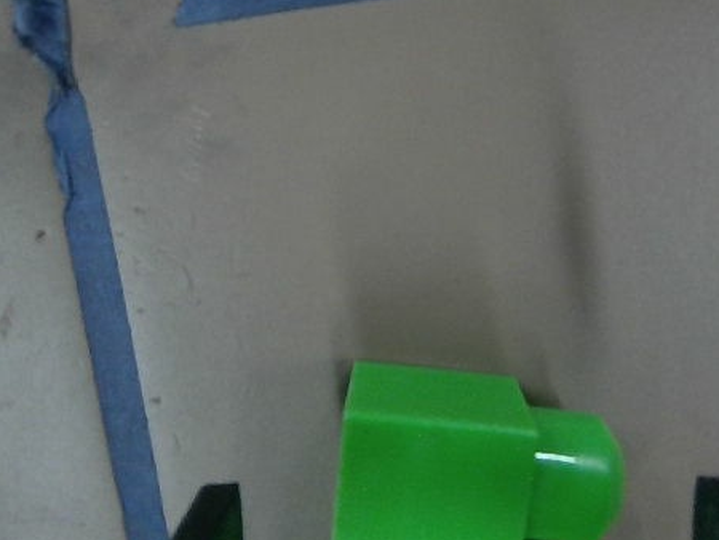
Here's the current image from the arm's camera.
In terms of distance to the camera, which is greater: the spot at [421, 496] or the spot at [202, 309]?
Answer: The spot at [202, 309]
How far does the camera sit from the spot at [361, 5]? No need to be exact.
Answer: Roughly 0.16 m
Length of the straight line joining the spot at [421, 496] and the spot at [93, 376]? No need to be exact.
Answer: Roughly 0.08 m
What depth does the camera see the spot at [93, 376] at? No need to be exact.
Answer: Roughly 0.18 m
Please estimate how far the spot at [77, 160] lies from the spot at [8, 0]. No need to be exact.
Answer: Roughly 0.04 m
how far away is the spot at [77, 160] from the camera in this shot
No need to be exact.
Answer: Roughly 0.17 m
